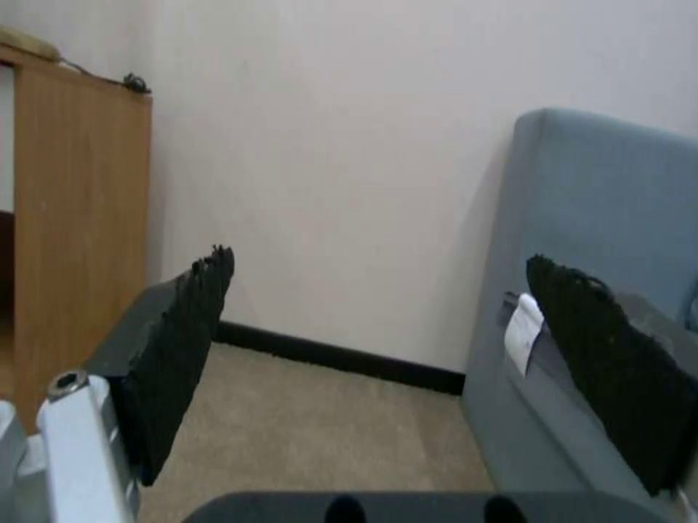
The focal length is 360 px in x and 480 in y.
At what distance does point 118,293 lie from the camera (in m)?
0.74

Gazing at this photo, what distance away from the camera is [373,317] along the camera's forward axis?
3.091ft

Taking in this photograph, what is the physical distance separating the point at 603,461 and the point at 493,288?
1.505ft

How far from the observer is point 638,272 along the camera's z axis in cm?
73.0

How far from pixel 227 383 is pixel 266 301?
191 millimetres

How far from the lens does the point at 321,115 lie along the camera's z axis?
0.86m

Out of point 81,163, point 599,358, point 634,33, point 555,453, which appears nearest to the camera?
point 599,358

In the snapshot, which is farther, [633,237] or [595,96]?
[595,96]

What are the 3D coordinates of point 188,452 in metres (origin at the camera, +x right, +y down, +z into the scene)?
(-0.284, 0.251, 0.617)

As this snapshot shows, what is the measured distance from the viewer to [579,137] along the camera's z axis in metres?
0.73

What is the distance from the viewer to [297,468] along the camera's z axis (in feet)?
2.11

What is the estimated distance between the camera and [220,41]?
0.84m

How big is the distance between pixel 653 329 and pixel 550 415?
50.7cm

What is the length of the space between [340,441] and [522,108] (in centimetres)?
72.6

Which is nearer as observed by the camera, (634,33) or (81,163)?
(81,163)

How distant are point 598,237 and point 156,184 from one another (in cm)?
101.4

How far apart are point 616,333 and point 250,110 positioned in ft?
2.89

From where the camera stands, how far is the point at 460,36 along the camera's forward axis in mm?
843

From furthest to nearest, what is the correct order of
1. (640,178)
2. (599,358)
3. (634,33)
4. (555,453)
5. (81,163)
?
(634,33) > (640,178) > (81,163) > (555,453) > (599,358)

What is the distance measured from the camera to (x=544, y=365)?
1.781ft

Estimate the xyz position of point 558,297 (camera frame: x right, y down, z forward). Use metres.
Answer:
(0.064, 0.008, 0.110)

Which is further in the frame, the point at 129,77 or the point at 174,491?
the point at 129,77

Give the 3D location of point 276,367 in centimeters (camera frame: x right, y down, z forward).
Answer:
(-18.8, 20.1, 89.9)
